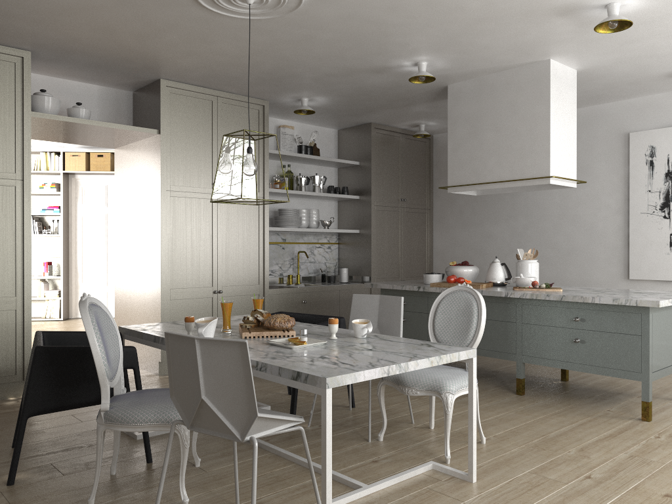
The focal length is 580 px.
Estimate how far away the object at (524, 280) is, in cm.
441.5
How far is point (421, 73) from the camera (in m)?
4.189
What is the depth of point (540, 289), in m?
4.188
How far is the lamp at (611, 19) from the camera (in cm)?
324.1
